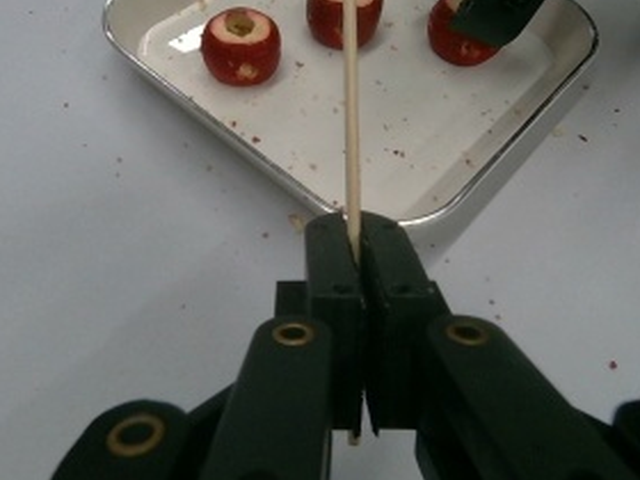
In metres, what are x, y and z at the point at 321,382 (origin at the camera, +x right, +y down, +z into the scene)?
(0.000, 0.017, 0.061)

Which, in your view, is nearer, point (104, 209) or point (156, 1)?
point (104, 209)

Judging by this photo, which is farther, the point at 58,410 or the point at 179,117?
the point at 179,117

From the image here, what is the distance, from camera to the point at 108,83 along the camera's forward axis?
0.184 m

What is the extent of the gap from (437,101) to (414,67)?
2.0cm

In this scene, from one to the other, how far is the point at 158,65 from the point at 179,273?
0.295 feet

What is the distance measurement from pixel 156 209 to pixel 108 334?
4.3 centimetres

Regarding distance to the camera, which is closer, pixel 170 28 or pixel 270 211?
pixel 270 211

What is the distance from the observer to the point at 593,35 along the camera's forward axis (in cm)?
19.2

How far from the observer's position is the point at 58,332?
135mm

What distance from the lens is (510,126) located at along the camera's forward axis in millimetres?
186

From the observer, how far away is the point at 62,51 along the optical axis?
19.1 centimetres

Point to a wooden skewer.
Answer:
(350, 90)

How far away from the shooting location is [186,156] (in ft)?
0.556

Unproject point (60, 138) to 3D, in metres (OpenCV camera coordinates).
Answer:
(-0.091, -0.036, 0.169)

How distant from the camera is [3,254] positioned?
0.145m

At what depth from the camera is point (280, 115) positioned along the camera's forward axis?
7.02 inches

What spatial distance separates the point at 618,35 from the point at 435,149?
0.397ft
